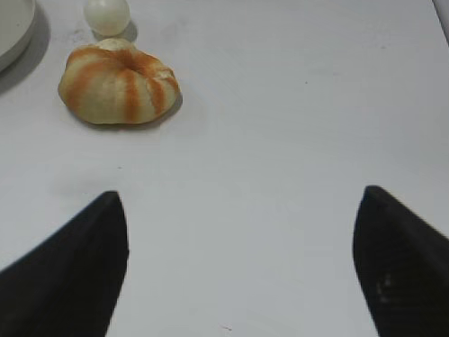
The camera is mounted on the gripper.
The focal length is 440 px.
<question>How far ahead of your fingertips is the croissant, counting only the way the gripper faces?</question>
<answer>10.8 inches</answer>
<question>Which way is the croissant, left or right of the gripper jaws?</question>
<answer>left</answer>
